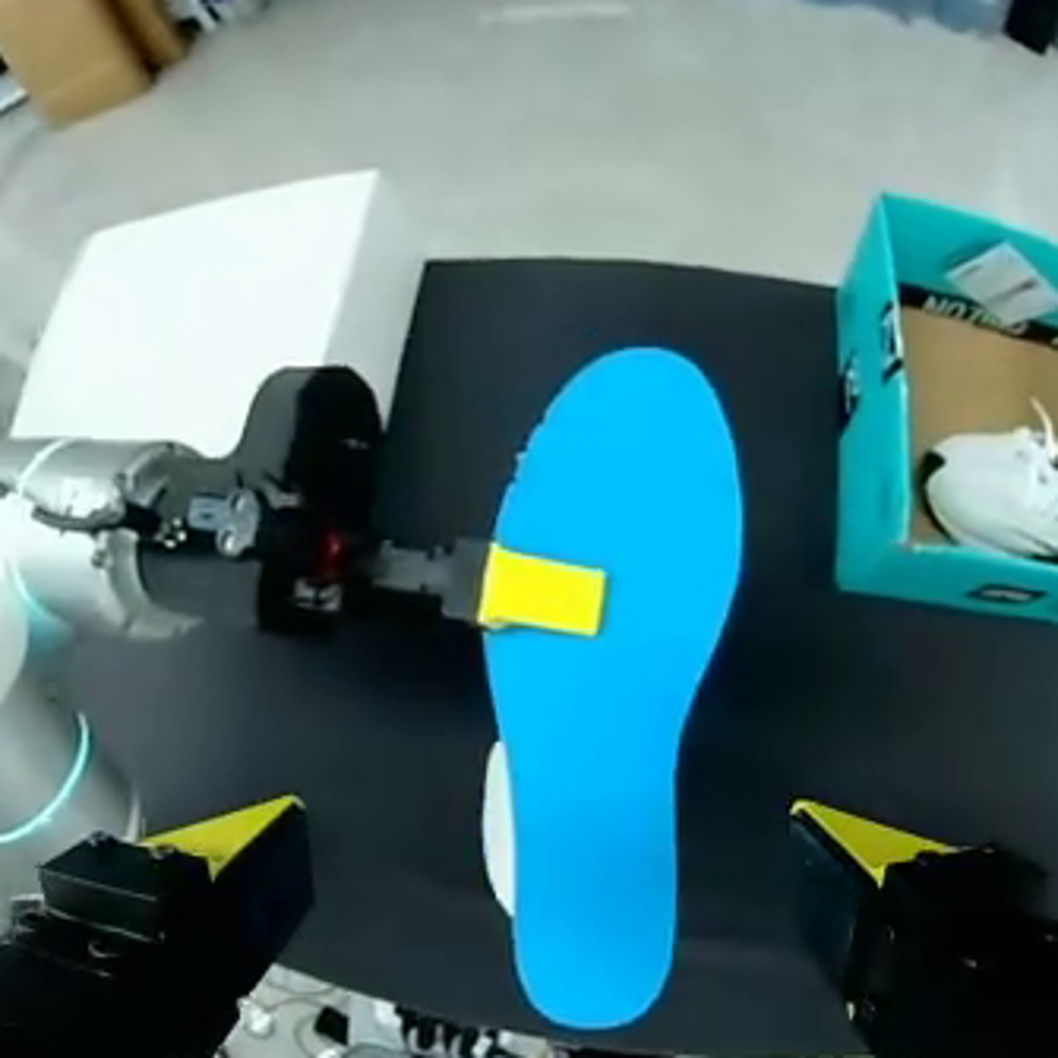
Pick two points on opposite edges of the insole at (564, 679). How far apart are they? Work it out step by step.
Actual size: about 7.0 cm
Endpoints: (489, 667), (688, 700)
Size in pixels = sqrt((688 - 489)^2 + (700 - 667)^2) = 202 px
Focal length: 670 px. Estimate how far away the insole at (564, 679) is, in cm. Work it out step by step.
Distance from the camera = focal length * actual size / size in pixels = 670 * 7.0 / 202 = 23.2 cm
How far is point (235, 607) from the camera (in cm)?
22.5
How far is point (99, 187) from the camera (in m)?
1.886
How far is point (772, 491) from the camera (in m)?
0.534
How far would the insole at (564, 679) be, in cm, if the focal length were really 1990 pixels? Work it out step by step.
Distance from the camera = focal length * actual size / size in pixels = 1990 * 7.0 / 202 = 69.0 cm
